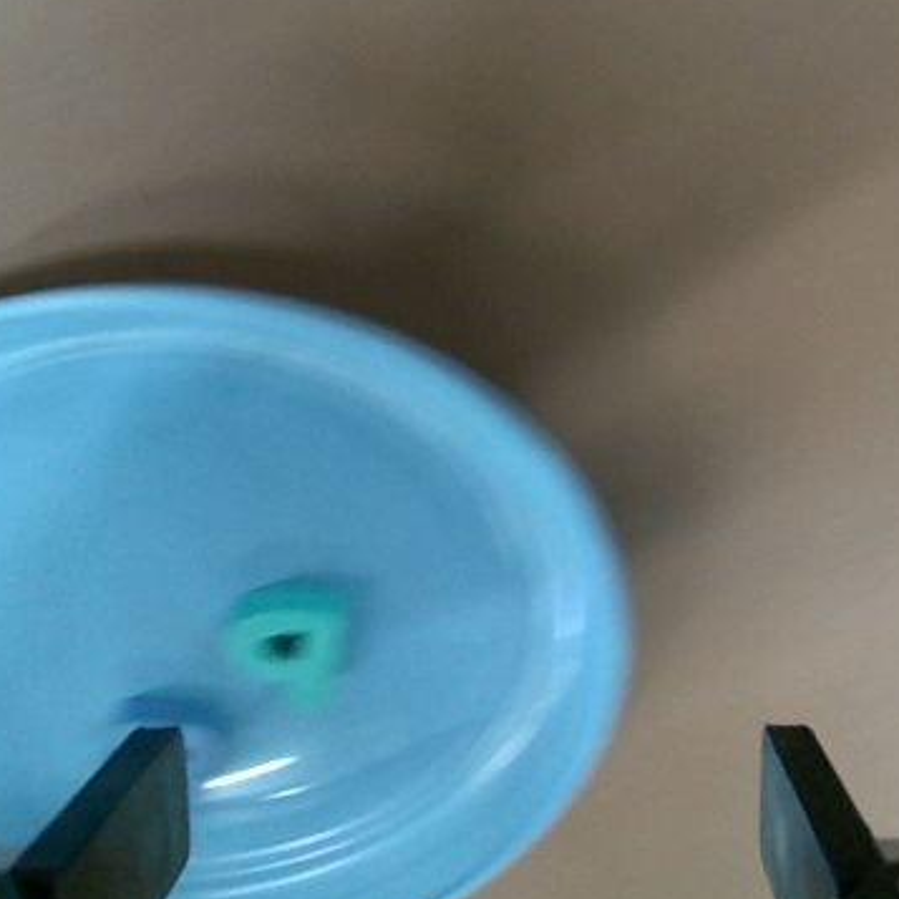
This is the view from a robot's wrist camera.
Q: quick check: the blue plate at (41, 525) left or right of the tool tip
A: left
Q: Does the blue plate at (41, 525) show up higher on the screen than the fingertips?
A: yes
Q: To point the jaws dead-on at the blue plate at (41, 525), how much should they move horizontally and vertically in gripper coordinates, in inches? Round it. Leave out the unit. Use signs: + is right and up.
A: (-4, 1)
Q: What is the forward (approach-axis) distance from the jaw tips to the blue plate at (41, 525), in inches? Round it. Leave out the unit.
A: 2
